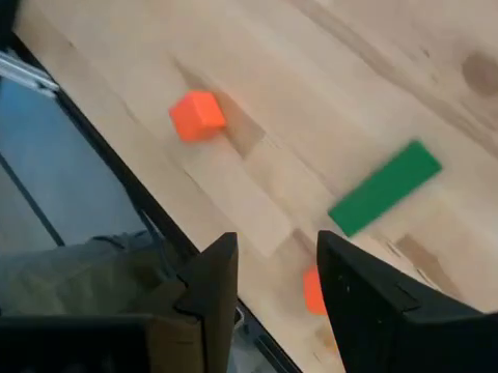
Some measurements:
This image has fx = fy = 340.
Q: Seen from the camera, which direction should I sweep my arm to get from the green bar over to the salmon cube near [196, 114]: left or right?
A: Left.
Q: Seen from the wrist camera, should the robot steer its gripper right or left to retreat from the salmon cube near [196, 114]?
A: Right.
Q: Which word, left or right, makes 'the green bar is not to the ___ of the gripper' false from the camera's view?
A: Right.
